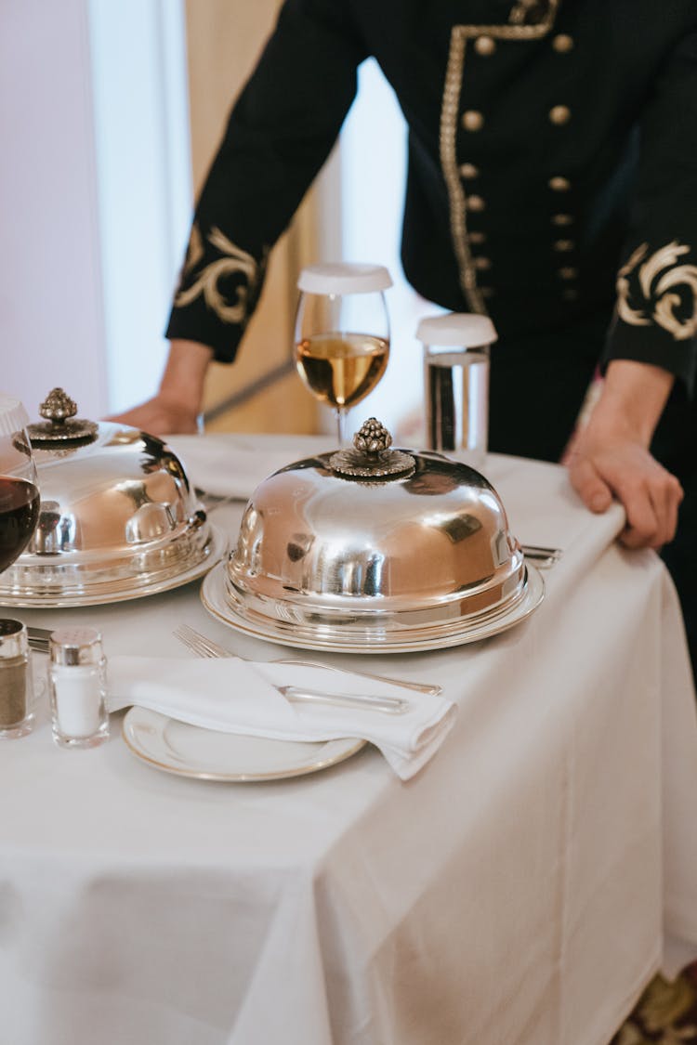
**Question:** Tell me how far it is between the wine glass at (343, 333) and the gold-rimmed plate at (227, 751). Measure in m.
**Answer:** Measured point to point, the wine glass at (343, 333) and the gold-rimmed plate at (227, 751) are 0.62 meters apart.

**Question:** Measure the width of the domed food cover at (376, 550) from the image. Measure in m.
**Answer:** The domed food cover at (376, 550) has a width of 0.23 meters.

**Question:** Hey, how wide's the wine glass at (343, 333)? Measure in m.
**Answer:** A gripper closing on the wine glass at (343, 333) needs an opening of about 0.09 meters.

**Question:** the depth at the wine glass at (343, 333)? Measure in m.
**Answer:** Seen from the camera, the wine glass at (343, 333) lies at a depth of 1.82 meters.

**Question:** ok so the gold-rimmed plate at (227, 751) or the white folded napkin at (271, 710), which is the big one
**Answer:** When sizing up the gold-rimmed plate at (227, 751) and the white folded napkin at (271, 710), the larger one is the white folded napkin.

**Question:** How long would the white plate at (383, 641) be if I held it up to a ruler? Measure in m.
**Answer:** Tip to tip, the white plate at (383, 641) measures about 0.25 meters.

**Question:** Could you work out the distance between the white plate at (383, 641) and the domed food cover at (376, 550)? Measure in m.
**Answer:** The actual distance between the white plate at (383, 641) and the domed food cover at (376, 550) is close to 0.07 meters.

